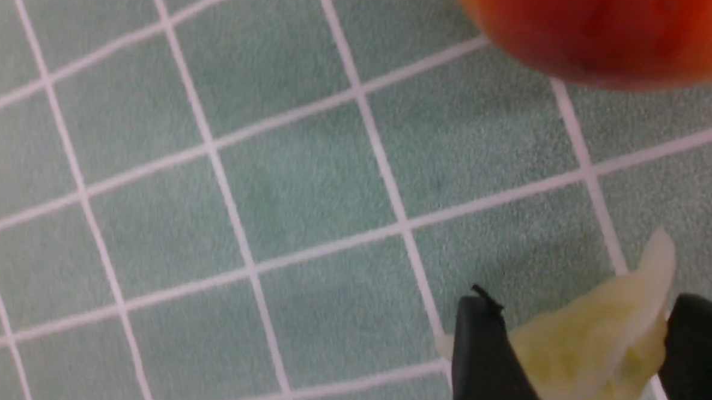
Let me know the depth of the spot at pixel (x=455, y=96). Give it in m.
About 0.137 meters from the camera.
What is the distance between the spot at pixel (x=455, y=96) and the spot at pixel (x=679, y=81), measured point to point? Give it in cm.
I get 5.7 centimeters.
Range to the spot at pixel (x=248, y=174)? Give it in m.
0.157 meters or so.
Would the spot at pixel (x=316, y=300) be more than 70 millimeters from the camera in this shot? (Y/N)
Y
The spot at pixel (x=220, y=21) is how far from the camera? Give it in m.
Roughly 0.157 meters.
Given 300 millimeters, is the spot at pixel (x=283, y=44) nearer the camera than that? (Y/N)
Y
